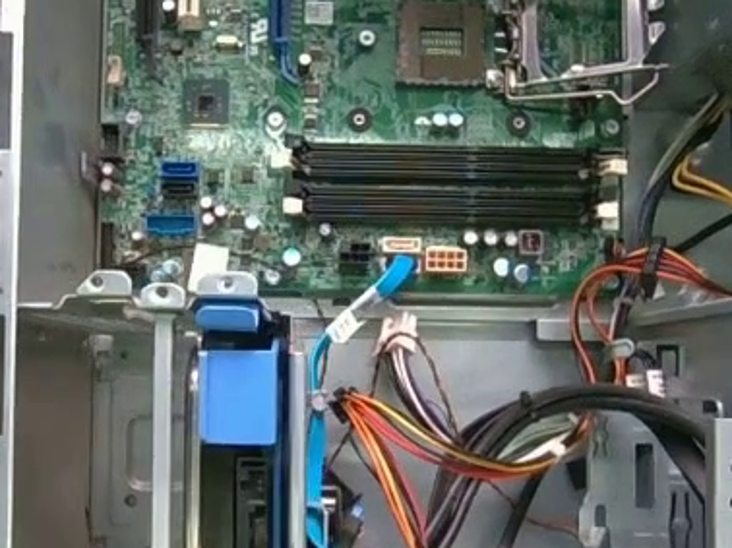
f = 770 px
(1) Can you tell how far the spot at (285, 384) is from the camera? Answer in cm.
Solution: Around 22.1cm.
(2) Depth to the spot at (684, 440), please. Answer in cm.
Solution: Depth: 26.5cm.
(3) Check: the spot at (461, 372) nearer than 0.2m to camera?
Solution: no
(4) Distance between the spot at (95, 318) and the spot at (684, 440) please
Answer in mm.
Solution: Roughly 207mm in a straight line.
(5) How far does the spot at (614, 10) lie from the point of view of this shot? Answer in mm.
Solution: The camera is 378mm from the spot at (614, 10).
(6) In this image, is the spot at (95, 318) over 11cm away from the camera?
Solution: yes
